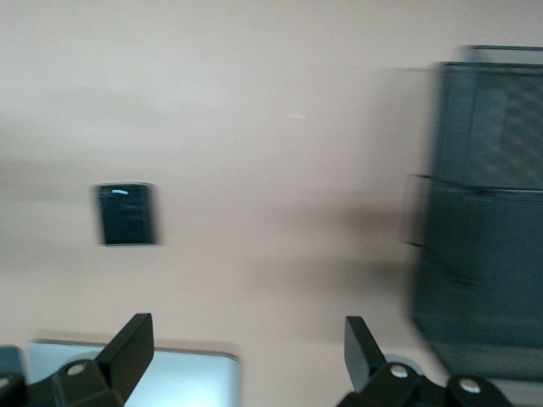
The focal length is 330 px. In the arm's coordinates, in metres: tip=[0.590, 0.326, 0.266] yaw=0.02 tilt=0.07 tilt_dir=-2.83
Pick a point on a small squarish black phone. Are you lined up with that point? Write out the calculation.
Small squarish black phone: pixel (125, 214)
Where the gripper would land: (276, 222)
Error right in the picture ≈ -0.205 m
Error up in the picture ≈ 0.012 m
Picture right, in the arm's axes = (cos(yaw), sin(yaw)) = (cos(0.02), sin(0.02)) = (1.000, 0.020)
Picture up, in the arm's axes = (-sin(yaw), cos(yaw)) = (-0.020, 1.000)
Move = error right * picture right + error up * picture up = -0.205 * (1.000, 0.020) + 0.012 * (-0.020, 1.000) = (-0.205, 0.008) m
Target = tip + move = (0.590, 0.326) + (-0.205, 0.008) = (0.385, 0.334) m
Length of the move = sqrt((-0.205)^2 + 0.008^2) = 0.205 m
Lined up (within 0.02 m)? 0.205 >= 0.02, so no
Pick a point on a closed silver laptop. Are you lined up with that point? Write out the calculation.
Closed silver laptop: pixel (188, 378)
Where the gripper would land: (276, 222)
Error right in the picture ≈ -0.132 m
Error up in the picture ≈ -0.232 m
Picture right, in the arm's axes = (cos(yaw), sin(yaw)) = (cos(0.02), sin(0.02)) = (1.000, 0.020)
Picture up, in the arm's axes = (-sin(yaw), cos(yaw)) = (-0.020, 1.000)
Move = error right * picture right + error up * picture up = -0.132 * (1.000, 0.020) + (-0.232) * (-0.020, 1.000) = (-0.127, -0.235) m
Target = tip + move = (0.590, 0.326) + (-0.127, -0.235) = (0.463, 0.091) m
Length of the move = sqrt((-0.127)^2 + (-0.235)^2) = 0.267 m
Lined up (within 0.02 m)? 0.267 >= 0.02, so no
